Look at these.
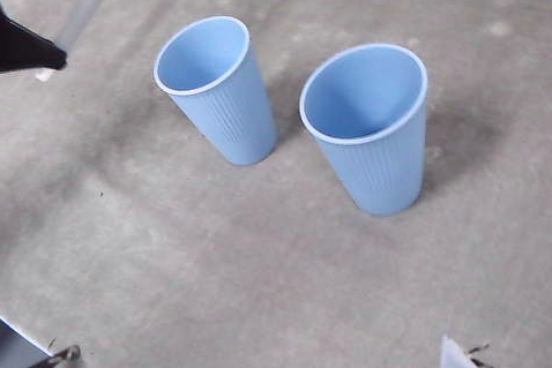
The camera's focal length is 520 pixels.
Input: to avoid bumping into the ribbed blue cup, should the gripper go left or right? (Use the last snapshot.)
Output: left
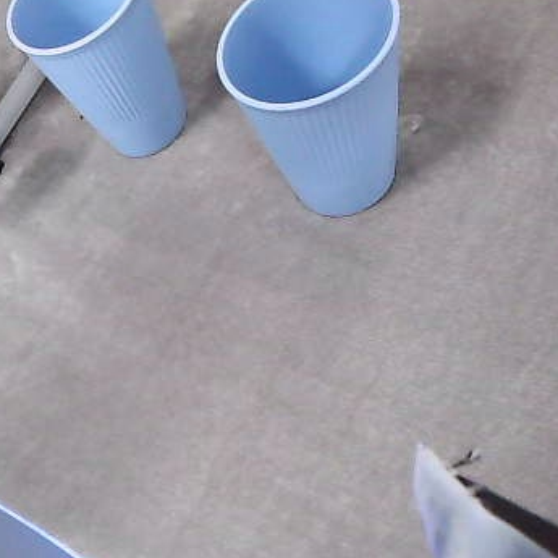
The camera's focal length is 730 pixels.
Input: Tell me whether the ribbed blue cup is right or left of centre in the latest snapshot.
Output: left
